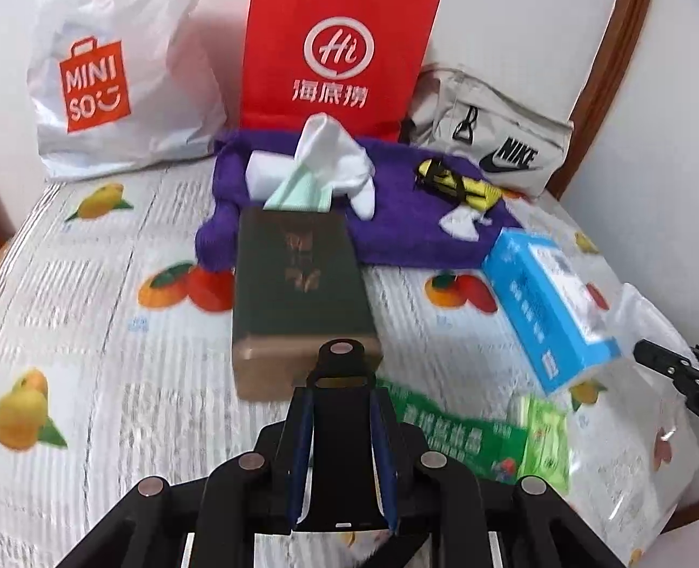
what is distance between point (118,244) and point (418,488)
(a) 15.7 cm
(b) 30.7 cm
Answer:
b
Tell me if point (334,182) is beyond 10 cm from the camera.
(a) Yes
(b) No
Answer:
a
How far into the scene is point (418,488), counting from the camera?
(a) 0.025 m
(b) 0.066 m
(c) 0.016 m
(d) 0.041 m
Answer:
b
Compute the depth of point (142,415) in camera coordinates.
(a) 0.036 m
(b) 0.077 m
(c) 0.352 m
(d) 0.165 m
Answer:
d
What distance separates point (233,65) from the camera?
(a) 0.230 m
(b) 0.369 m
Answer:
b
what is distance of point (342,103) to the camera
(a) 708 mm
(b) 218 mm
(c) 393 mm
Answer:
c
